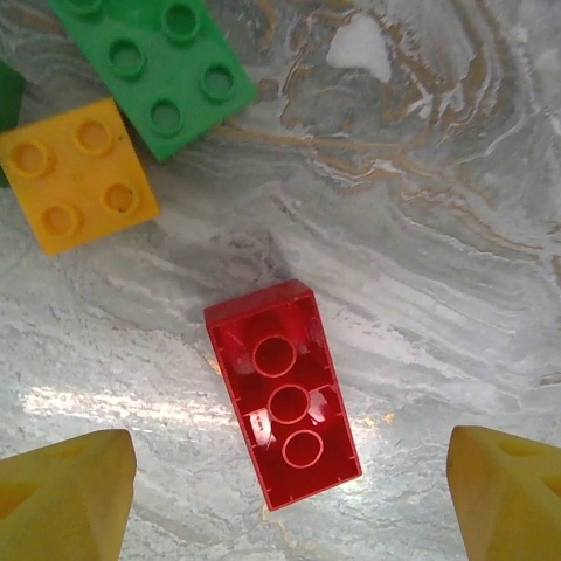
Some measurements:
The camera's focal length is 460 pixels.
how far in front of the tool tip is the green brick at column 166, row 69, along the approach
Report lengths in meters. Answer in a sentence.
Along the tool axis, the green brick at column 166, row 69 sits beyond the tool tip by 0.056 m.
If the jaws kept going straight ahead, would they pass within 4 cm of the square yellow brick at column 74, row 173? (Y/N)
N
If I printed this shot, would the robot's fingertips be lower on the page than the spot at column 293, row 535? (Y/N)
N.
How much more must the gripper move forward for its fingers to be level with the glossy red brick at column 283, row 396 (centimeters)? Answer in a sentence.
Counting only the direction the gripper points, the glossy red brick at column 283, row 396 is ahead of the jaw tips by 4.2 cm.
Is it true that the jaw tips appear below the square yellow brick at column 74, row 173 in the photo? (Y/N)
Y.
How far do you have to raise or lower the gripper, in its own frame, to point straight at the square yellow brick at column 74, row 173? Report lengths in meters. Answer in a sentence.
The up/down move of the end effector in its own frame that lines it up with the square yellow brick at column 74, row 173 is 0.047 m up.
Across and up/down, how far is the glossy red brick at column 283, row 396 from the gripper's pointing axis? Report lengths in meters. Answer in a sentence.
Aligning the claw with the glossy red brick at column 283, row 396 in the gripper frame takes 0.002 m left and 0.020 m down.
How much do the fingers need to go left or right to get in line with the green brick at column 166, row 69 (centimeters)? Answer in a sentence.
Laterally, the green brick at column 166, row 69 lies away from the gripper tips by 3.1 cm left.
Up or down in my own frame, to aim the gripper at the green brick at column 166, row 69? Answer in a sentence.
To aim directly at the green brick at column 166, row 69, the end effector must shift, in its own frame, up.
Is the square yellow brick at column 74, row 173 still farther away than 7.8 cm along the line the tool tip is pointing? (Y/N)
N
